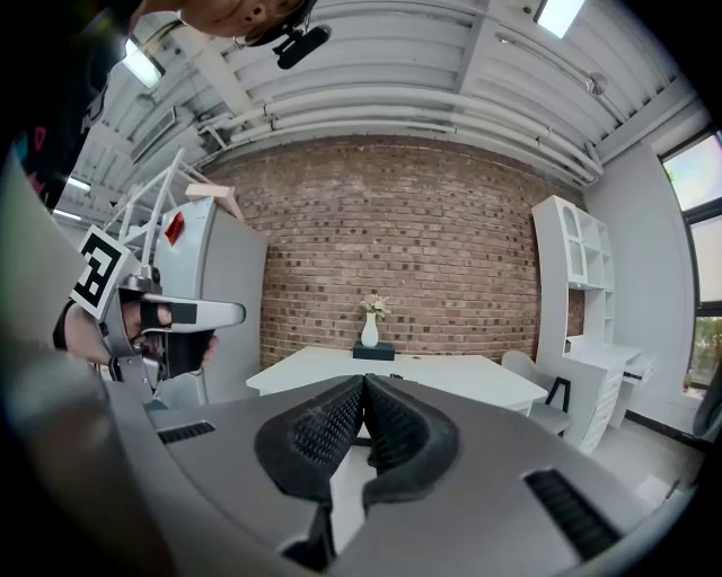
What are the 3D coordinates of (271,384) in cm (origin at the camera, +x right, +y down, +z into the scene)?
(-36.7, 36.9, 57.8)

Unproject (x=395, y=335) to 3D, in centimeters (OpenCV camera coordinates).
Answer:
(21.5, 29.6, 113.0)

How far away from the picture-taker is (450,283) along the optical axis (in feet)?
3.683

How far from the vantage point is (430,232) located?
1.155m

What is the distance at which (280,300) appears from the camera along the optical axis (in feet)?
3.972

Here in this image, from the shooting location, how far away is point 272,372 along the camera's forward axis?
687 millimetres

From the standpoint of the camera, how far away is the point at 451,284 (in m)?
1.122

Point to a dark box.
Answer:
[375, 353]

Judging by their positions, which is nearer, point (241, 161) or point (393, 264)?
point (393, 264)

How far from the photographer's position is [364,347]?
3.242 ft

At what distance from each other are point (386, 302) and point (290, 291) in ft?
2.317

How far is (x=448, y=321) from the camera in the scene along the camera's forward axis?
1.107m

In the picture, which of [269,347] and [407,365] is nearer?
[407,365]

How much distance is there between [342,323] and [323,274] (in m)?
0.378

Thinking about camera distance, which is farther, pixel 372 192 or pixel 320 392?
pixel 372 192

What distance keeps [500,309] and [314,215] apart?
159.6cm

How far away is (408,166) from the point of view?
120.3 centimetres

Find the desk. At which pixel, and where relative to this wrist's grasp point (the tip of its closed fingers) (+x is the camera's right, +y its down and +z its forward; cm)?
(451, 378), offset (43.7, 36.9, 62.2)

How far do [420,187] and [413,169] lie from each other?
19.2 centimetres
